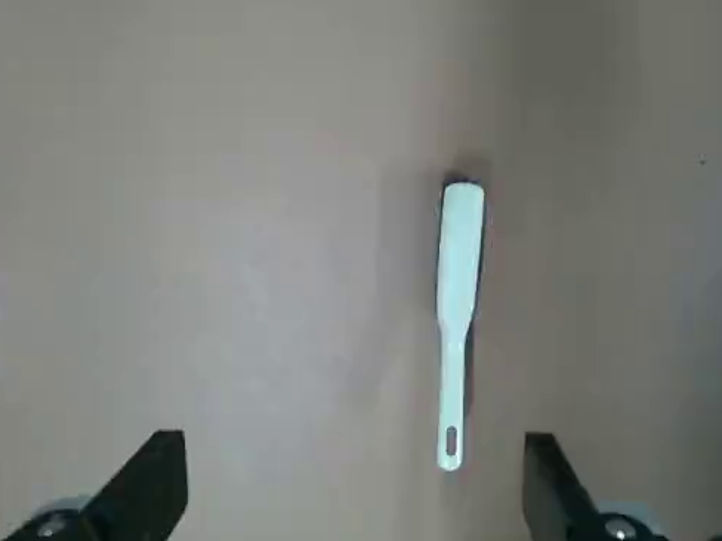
**Question:** How far is the brush handle seen at x=450, y=441 from my fingertips (inches)?
**Answer:** 16.3 inches

